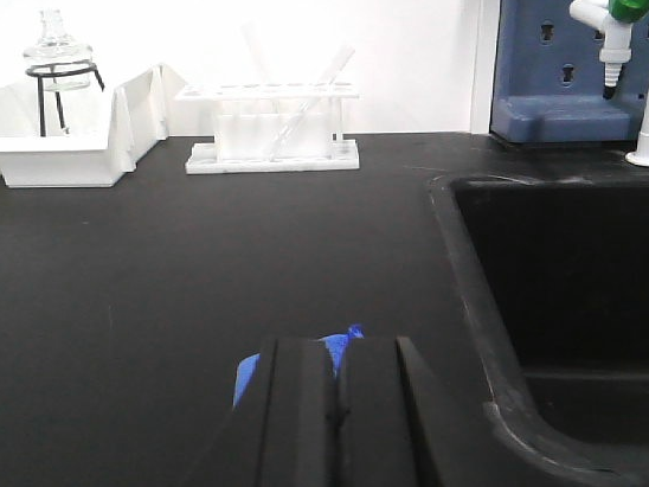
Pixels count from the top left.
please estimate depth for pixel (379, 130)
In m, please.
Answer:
0.859 metres.
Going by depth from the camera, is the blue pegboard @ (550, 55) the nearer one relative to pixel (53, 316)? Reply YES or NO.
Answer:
NO.
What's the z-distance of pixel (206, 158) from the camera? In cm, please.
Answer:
74.4 centimetres.
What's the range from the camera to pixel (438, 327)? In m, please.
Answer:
0.419 metres.
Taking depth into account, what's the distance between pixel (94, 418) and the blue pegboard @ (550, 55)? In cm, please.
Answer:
69.6 centimetres.
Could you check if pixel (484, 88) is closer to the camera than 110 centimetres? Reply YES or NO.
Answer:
YES.
